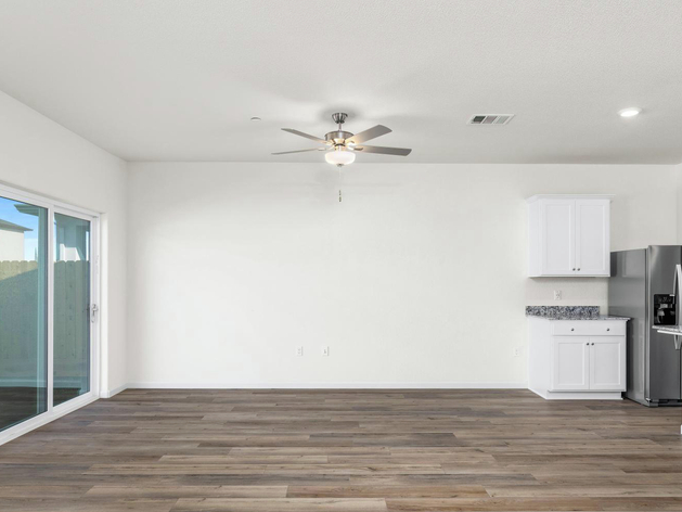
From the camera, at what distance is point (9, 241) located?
3.92 metres

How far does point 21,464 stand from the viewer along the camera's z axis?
3.25m

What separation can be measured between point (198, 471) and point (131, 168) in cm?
405

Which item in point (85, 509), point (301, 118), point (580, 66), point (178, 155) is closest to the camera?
point (85, 509)

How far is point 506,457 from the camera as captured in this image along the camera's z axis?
3.34m

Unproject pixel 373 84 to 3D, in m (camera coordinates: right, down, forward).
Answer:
(0.24, -1.24, 3.49)

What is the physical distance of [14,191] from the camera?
399 centimetres

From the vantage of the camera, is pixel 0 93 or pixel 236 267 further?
pixel 236 267

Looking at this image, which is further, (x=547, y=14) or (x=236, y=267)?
(x=236, y=267)

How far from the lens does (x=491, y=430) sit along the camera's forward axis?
3.99 m

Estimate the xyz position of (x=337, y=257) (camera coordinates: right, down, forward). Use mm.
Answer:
(-34, 34, 5773)

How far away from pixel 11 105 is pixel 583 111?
4.67 meters

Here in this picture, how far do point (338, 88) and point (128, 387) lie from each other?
14.3ft

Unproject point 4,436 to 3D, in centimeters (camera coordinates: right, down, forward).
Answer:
(-269, 145, 373)

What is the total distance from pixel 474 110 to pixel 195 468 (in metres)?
3.54

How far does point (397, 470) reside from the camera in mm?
3115

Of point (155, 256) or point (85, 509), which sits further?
point (155, 256)

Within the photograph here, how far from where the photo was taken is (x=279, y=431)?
4.01 meters

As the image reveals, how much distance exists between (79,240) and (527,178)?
5.18 metres

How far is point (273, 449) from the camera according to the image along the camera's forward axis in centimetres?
355

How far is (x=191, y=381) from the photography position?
18.6ft

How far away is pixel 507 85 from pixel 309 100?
1504 millimetres

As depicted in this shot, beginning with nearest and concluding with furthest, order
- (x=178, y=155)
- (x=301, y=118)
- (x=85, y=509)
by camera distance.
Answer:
(x=85, y=509) < (x=301, y=118) < (x=178, y=155)
